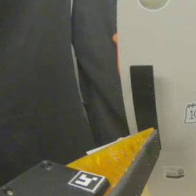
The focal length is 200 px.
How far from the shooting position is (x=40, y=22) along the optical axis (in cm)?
103.0

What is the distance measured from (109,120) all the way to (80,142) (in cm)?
25.2

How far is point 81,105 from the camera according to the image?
119.1 centimetres

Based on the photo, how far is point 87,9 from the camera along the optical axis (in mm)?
1044

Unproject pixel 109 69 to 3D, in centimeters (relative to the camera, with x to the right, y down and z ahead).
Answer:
(6.1, -16.3, 105.2)

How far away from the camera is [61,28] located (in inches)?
42.57

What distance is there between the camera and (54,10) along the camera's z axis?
3.436ft

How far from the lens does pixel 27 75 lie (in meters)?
1.050

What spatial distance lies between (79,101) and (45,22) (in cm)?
51.9

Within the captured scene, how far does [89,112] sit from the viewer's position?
1.210 metres

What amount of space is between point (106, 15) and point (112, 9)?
0.156 ft

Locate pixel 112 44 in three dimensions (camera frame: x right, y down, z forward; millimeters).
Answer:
(65, -307, 1018)

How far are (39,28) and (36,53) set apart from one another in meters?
0.144

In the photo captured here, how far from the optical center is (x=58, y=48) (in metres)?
1.096
